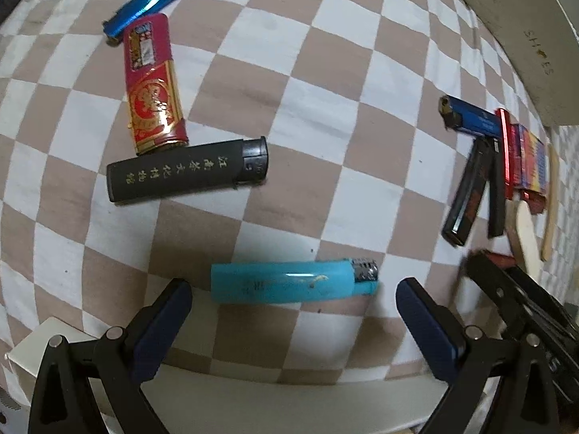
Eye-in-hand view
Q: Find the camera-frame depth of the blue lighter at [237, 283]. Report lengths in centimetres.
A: 10.3
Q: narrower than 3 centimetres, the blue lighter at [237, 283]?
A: yes
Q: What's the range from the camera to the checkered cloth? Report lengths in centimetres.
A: 11.3
